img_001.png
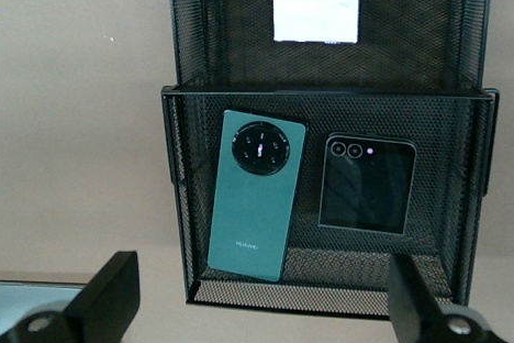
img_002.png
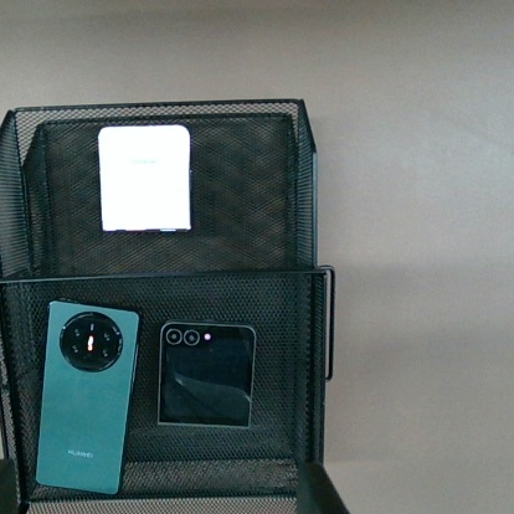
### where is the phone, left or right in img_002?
Left.

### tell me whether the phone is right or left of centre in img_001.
Right.

